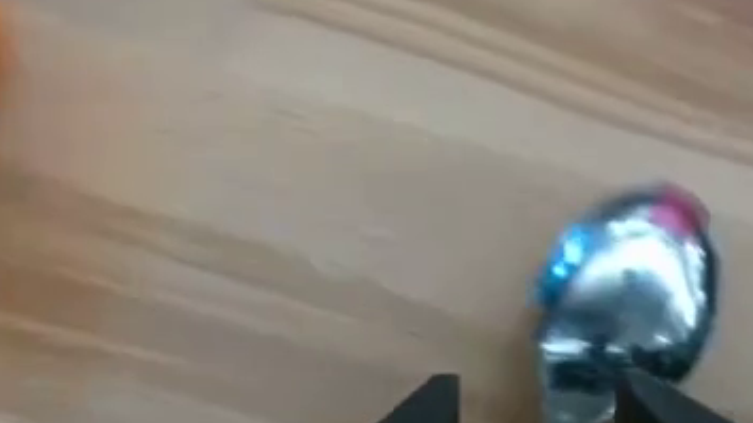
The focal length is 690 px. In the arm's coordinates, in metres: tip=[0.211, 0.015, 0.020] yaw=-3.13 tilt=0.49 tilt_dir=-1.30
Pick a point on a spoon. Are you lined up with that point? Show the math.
Spoon: at (624, 294)
Going straight down, the gripper lands at: (547, 392)
Offset right in the image ≈ 0.015 m
Offset up in the image ≈ 0.020 m
Image right, in the arm's axes = (cos(yaw), sin(yaw)) = (cos(-3.13), sin(-3.13)) = (-1.000, -0.012)
Image up, in the arm's axes = (-sin(yaw), cos(yaw)) = (0.012, -1.000)
Move = offset right × image right + offset up × image up = 0.015 × (-1.000, -0.012) + 0.020 × (0.012, -1.000) = (-0.015, -0.020) m
Target = tip + move = (0.211, 0.015) + (-0.015, -0.020) = (0.196, -0.005) m
Length of the move = √((-0.015)² + (-0.020)²) = 0.025 m
Lined up (within 0.02 m)? 0.025 ≥ 0.02, so no
